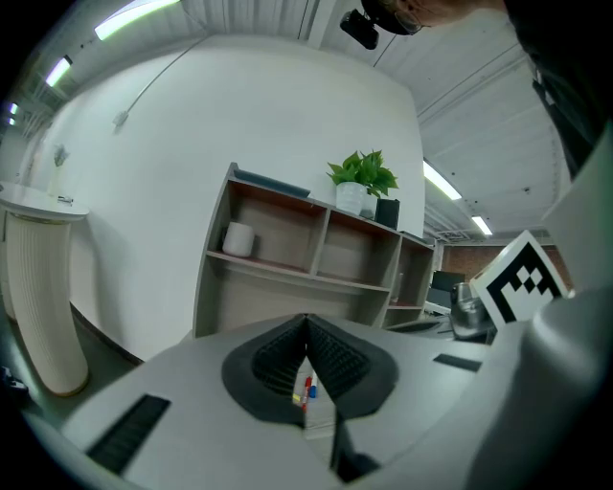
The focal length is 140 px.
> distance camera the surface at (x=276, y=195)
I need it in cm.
41.5 cm.
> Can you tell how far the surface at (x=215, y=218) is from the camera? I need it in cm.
35.3 cm.
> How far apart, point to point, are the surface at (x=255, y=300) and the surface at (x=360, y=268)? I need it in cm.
44.7 cm.
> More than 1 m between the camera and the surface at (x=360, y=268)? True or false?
False.
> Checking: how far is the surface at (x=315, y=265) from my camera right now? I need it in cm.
41.2 cm.
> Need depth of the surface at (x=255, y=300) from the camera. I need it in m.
0.499 m.
